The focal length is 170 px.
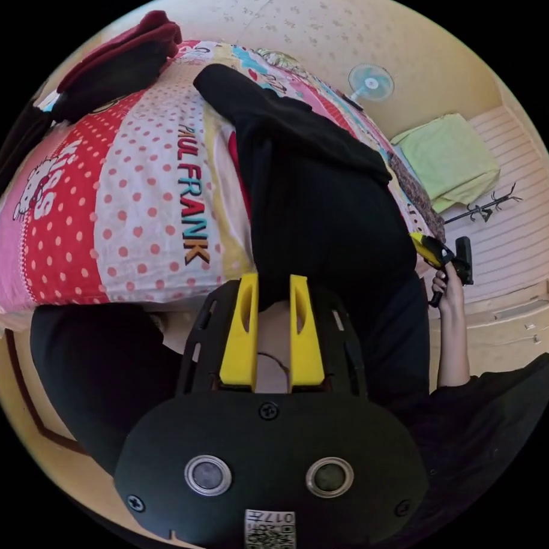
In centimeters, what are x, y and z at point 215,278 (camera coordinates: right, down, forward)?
(-5.0, 0.3, 13.7)

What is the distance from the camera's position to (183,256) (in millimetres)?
123

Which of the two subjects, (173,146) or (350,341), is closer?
(350,341)

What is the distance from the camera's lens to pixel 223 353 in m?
0.07

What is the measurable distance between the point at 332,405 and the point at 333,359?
0.077 feet

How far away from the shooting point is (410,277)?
0.34m

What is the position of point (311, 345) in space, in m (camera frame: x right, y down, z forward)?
(0.017, 0.033, 0.073)

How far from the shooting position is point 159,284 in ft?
0.39

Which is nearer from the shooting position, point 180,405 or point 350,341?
point 180,405

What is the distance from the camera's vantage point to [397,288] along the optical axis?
33.3 centimetres

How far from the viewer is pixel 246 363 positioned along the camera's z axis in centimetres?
6.6

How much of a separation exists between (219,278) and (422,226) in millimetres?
769

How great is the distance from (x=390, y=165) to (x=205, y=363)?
2.888 ft

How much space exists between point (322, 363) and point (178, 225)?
0.14 metres

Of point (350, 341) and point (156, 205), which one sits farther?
point (156, 205)

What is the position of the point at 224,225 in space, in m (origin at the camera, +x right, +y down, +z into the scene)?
(-0.043, -0.042, 0.138)

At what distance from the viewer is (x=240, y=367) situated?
64 mm

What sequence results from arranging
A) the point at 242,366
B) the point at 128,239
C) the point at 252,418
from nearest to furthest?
the point at 252,418, the point at 242,366, the point at 128,239

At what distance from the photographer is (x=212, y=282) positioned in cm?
13.8

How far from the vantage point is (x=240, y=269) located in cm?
14.3

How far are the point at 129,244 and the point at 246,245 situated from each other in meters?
0.10

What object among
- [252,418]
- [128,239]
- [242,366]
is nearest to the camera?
[252,418]
